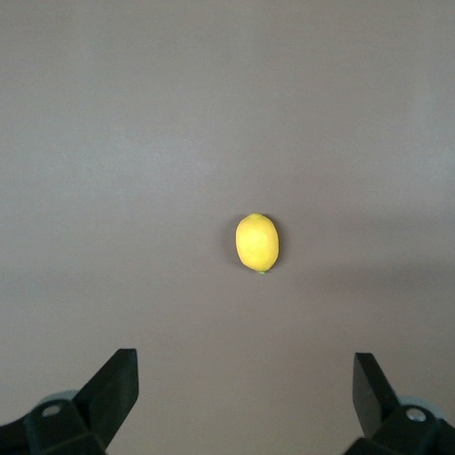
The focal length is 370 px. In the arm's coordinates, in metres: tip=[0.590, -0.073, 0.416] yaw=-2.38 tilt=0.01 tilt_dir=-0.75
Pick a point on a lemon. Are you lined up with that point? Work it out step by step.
Lemon: at (258, 243)
Going straight down, the gripper lands at: (262, 255)
Error right in the image ≈ -0.006 m
Error up in the image ≈ 0.018 m
Image right, in the arm's axes = (cos(yaw), sin(yaw)) = (cos(-2.38), sin(-2.38)) = (-0.724, -0.690)
Image up, in the arm's axes = (-sin(yaw), cos(yaw)) = (0.690, -0.724)
Move = error right * image right + error up * image up = -0.006 * (-0.724, -0.690) + 0.018 * (0.690, -0.724) = (0.017, -0.009) m
Goal = tip + move = (0.590, -0.073) + (0.017, -0.009) = (0.607, -0.082) m
Distance to move = sqrt(0.017^2 + (-0.009)^2) = 0.019 m
Lined up (within 0.02 m)? 0.019 < 0.02, so yes
